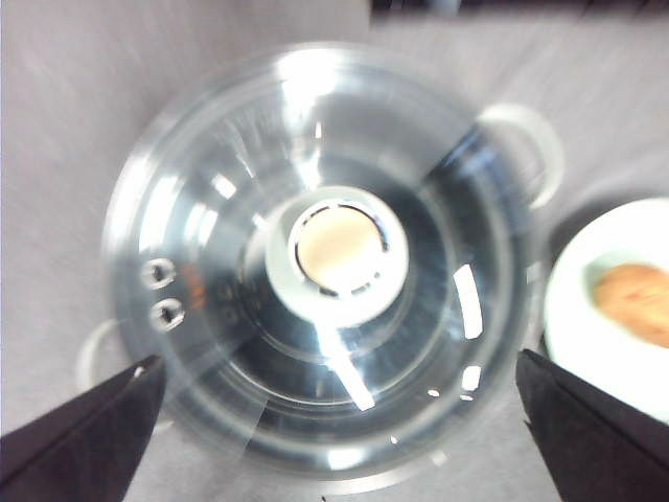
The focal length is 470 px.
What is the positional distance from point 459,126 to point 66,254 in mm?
330

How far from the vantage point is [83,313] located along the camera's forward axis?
1.286ft

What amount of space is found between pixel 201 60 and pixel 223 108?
0.185 m

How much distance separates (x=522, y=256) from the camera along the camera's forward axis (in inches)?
11.16

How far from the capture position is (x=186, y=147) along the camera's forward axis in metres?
0.272

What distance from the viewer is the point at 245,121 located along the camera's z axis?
0.917 ft

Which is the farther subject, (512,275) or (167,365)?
(512,275)

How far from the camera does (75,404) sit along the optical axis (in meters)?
0.096

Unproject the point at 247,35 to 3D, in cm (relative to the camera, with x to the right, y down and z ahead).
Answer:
(-9.0, -19.3, 42.8)

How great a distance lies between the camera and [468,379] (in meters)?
0.279

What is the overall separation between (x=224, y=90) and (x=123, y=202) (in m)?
0.084

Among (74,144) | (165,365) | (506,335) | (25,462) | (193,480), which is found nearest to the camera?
(25,462)

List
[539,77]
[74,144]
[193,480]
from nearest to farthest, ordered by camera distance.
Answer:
1. [193,480]
2. [74,144]
3. [539,77]

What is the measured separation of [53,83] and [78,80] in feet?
0.070

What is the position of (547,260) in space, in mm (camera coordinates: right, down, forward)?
(177, 10, 423)

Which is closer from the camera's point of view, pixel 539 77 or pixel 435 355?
pixel 435 355

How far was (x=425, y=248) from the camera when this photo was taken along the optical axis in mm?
373

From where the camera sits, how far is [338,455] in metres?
0.265

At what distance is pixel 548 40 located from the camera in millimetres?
446

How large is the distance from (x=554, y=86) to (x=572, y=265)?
0.166 meters

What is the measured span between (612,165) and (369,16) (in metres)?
0.261

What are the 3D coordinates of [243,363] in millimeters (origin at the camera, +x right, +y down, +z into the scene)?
(-73, 79, 330)

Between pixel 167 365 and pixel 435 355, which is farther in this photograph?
pixel 435 355
